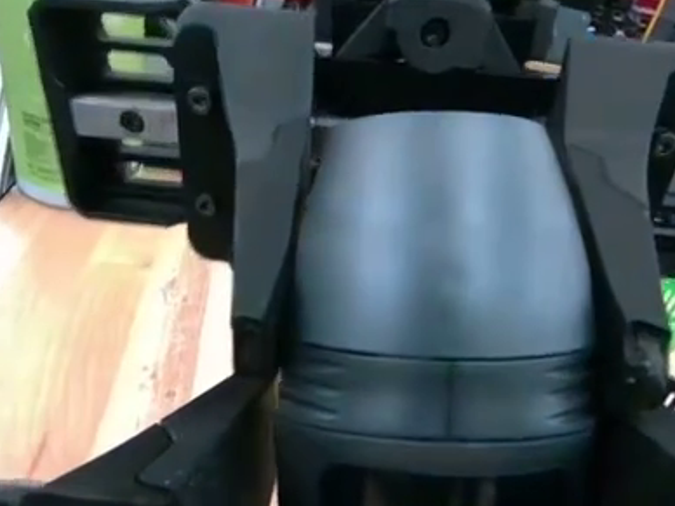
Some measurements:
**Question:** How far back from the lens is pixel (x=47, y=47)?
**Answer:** Pixel (x=47, y=47) sits about 5.2 inches away.

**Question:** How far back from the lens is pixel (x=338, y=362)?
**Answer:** Pixel (x=338, y=362) sits about 2.9 inches away.

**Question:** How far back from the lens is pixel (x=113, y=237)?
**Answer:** Pixel (x=113, y=237) sits about 18.0 inches away.

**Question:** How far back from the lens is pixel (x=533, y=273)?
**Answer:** Pixel (x=533, y=273) sits about 2.9 inches away.

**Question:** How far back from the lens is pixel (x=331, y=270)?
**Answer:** Pixel (x=331, y=270) sits about 3.0 inches away.

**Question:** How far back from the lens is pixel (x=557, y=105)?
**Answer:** Pixel (x=557, y=105) sits about 4.3 inches away.

